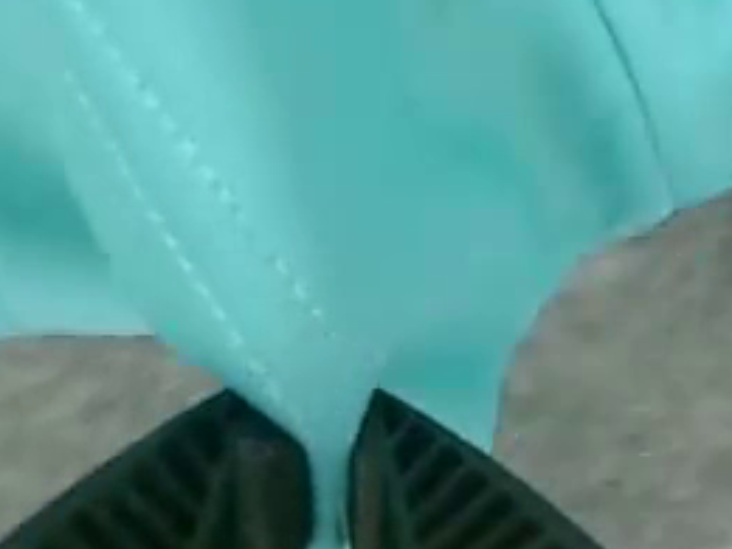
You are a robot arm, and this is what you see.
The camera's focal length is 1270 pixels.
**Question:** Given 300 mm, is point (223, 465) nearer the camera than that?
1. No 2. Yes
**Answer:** 2. Yes

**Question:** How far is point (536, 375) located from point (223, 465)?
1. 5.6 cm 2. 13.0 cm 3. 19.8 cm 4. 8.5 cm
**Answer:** 2. 13.0 cm

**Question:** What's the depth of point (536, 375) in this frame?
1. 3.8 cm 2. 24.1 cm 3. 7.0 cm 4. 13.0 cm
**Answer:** 2. 24.1 cm

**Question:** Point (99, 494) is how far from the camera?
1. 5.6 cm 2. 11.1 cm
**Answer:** 2. 11.1 cm

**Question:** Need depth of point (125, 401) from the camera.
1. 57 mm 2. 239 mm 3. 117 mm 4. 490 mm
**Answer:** 2. 239 mm

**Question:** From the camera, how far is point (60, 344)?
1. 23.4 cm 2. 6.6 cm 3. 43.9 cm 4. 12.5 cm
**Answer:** 1. 23.4 cm

